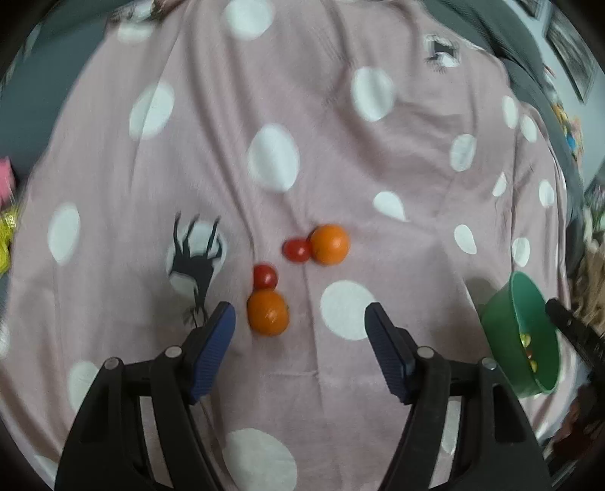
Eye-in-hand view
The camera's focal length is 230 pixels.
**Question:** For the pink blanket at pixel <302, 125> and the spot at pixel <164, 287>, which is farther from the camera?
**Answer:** Of the pink blanket at pixel <302, 125> and the spot at pixel <164, 287>, the more distant from the viewpoint is the pink blanket at pixel <302, 125>.

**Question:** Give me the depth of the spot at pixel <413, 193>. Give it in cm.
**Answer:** The spot at pixel <413, 193> lies at roughly 34.4 cm from the camera.

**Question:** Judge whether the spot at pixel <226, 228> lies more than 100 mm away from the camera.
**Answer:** Yep.

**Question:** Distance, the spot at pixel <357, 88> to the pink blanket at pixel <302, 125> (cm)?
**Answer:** The spot at pixel <357, 88> and the pink blanket at pixel <302, 125> are 8.5 cm apart.

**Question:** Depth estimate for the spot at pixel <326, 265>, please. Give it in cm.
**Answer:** The depth of the spot at pixel <326, 265> is 26.8 cm.

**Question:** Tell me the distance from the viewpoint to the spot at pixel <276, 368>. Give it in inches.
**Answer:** From the lens, the spot at pixel <276, 368> is about 7.2 in away.

